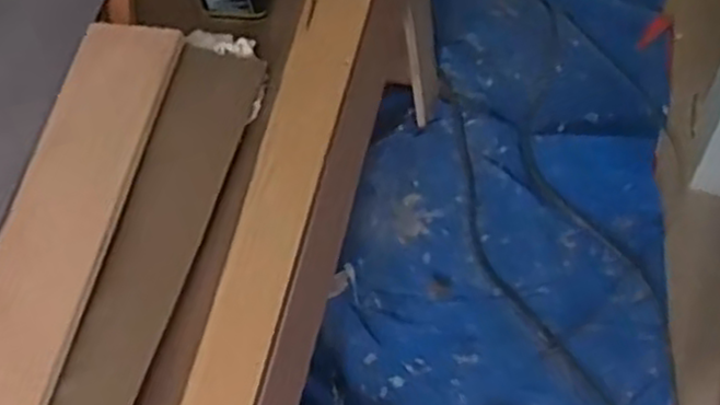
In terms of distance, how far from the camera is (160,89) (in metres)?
0.987

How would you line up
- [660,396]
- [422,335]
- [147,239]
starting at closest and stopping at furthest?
[147,239] < [660,396] < [422,335]

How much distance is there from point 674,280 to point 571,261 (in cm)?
19.1

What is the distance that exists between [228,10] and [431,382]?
732mm

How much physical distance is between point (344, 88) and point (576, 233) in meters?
0.689

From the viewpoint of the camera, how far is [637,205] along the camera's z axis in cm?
149.1

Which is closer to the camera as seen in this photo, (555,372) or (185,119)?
(185,119)

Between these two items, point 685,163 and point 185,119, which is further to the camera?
point 685,163

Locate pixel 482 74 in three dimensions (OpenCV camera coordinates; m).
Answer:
(0.268, -0.271, 1.736)

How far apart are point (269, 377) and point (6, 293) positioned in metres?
0.287

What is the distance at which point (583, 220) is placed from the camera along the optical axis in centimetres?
152.1

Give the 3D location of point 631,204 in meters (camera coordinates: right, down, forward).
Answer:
(0.525, 0.003, 1.497)

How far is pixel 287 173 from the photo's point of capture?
0.957 metres

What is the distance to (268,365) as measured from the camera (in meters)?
0.876

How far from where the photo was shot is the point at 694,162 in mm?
1528

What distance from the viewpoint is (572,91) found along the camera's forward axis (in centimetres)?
164.7

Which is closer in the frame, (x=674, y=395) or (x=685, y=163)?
(x=674, y=395)

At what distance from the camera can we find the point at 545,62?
1704mm

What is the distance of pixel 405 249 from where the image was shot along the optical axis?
156.6 centimetres

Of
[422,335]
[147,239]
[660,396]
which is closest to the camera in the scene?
[147,239]

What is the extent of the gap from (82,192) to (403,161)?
0.779 metres

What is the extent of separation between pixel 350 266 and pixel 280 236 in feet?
1.834

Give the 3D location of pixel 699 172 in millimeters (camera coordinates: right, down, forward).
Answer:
(658, -59, 1494)
